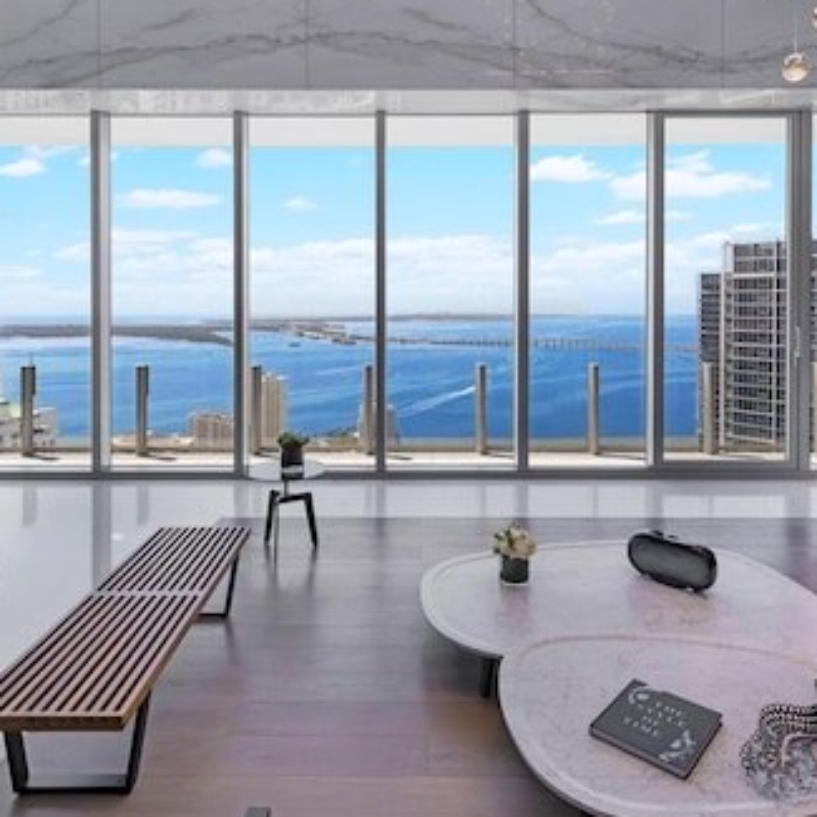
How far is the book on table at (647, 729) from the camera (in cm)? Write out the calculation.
Opposite edges: (608, 703), (706, 751)
Physical size ≈ 27.0 cm
Apparent size = sqrt((706 - 608)^2 + (751 - 703)^2) = 109 px
Focal length ≈ 780 px
Distance = focal length * physical size / apparent size = 780 * 27.0 / 109 = 193.2 cm
